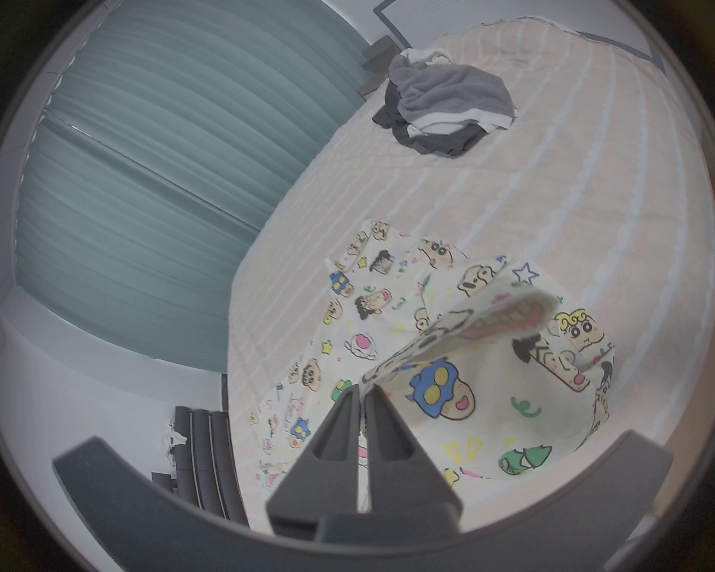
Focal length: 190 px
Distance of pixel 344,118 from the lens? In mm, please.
Looks like 1136 millimeters.

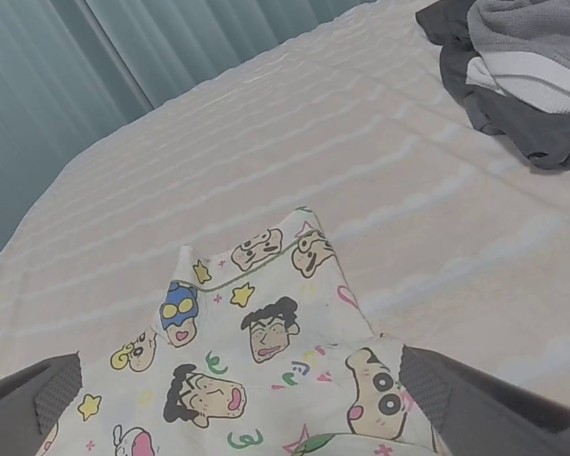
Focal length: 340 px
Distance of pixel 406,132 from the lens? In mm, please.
Looks like 352 millimeters.

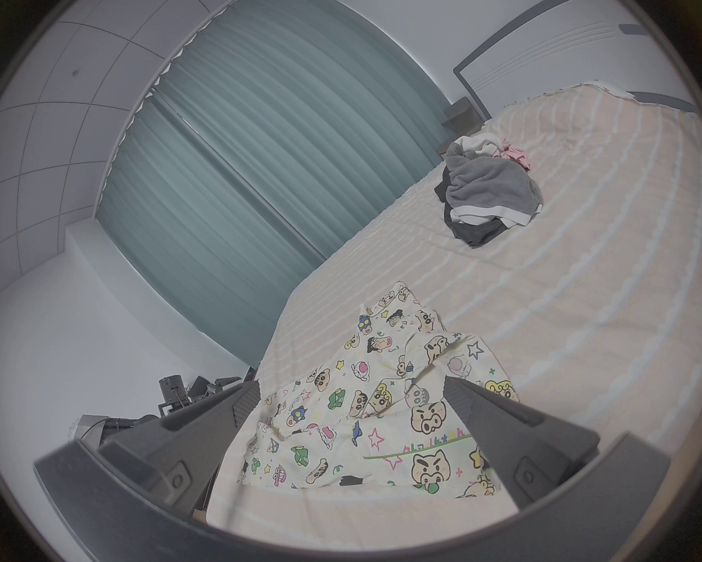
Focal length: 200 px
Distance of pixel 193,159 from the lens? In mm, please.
Looks like 1226 millimeters.

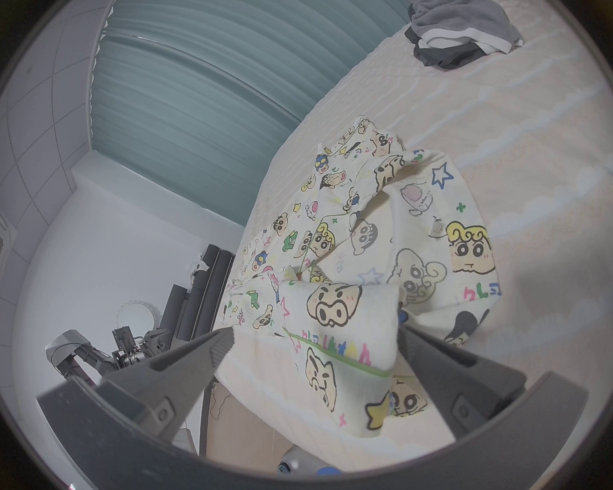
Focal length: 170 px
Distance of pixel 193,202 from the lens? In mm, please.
Looks like 2072 millimeters.

